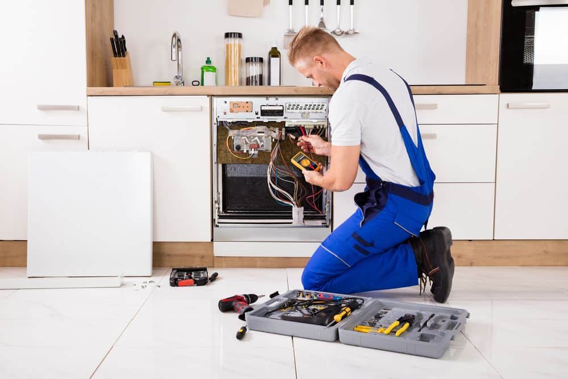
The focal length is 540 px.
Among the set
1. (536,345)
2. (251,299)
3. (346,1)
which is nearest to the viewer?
(536,345)

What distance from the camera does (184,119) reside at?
9.00ft

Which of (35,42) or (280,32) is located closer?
(35,42)

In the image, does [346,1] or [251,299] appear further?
[346,1]

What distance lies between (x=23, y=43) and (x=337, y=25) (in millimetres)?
1745

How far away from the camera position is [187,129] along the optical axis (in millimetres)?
2748

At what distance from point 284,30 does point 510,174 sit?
5.08ft

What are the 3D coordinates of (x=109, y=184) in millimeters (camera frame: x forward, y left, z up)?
(2652, 852, 22)

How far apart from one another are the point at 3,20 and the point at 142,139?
2.97 feet

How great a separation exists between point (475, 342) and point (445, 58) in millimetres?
2093

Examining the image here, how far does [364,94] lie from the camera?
201 centimetres

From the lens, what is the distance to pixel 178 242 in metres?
2.80

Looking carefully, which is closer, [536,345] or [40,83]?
[536,345]

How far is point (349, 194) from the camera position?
9.10ft

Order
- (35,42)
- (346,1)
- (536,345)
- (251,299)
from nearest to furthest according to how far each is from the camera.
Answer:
(536,345) → (251,299) → (35,42) → (346,1)

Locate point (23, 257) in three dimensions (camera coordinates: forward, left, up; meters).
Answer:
(2.83, 1.36, -0.35)

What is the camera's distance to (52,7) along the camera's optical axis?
2715 millimetres

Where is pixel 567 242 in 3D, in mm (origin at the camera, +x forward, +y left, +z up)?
(2844, -1481, -276)

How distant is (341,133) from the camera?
201cm

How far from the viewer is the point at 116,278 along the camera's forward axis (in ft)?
7.97

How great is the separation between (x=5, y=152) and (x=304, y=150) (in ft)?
4.95

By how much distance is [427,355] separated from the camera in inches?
61.7

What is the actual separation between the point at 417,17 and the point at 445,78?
0.41 meters
